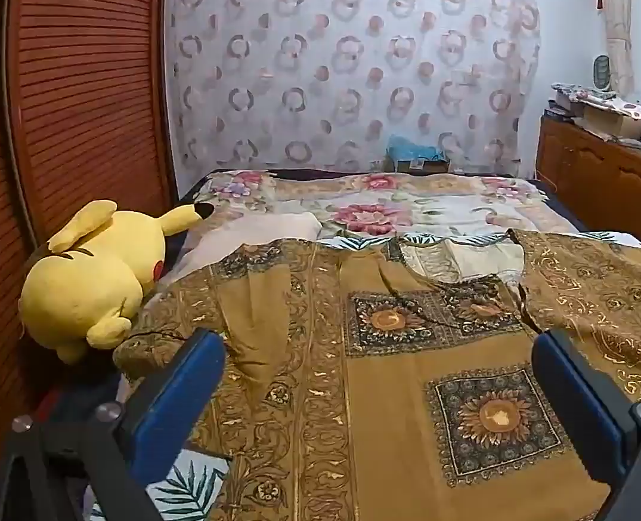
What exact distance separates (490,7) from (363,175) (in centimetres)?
138.4

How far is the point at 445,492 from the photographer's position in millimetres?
198

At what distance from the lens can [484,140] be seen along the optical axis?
2041mm

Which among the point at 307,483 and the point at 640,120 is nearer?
the point at 307,483

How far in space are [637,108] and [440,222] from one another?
1.42 meters

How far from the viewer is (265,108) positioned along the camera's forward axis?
2.02 m

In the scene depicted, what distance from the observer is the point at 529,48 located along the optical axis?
5.633 ft

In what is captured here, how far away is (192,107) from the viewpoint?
201.8 centimetres

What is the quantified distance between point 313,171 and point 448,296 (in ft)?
4.30

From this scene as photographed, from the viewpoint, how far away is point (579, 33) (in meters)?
1.63

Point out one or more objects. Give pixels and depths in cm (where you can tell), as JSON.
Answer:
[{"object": "brown wardrobe", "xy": [55, 69]}, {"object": "yellow toy", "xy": [91, 272], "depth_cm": 57.0}, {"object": "big brown shirt", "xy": [413, 367], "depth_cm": 30.0}, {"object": "flower blanket", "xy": [383, 206], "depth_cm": 130.9}, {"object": "bed", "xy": [413, 206], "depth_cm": 129.9}]

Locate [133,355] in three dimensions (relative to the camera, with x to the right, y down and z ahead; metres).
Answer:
(-0.175, 0.089, 0.301)

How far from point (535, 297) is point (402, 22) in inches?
78.34

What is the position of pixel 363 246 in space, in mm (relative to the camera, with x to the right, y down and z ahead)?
(56, -18, 475)

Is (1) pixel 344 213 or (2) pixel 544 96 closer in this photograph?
(1) pixel 344 213

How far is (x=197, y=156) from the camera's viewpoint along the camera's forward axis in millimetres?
2173

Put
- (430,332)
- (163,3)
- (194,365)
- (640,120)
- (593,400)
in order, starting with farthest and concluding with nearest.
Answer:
(640,120), (163,3), (430,332), (194,365), (593,400)

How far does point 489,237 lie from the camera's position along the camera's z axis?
0.49m
